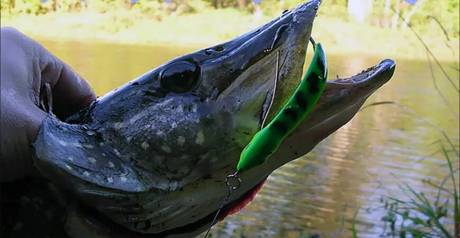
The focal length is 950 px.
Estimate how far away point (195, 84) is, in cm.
61.2
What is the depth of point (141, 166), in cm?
59.9
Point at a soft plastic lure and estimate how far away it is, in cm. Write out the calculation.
Position in the image: (287, 114)
Edge pixels: (242, 171), (326, 61)
Size in the image = √((326 - 242)² + (171 - 61)²) = 138 px
Physical size ≈ 7.8 cm
Depth = focal length · physical size / size in the image = 950 · 7.8 / 138 = 53.7 cm
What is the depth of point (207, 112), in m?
0.603
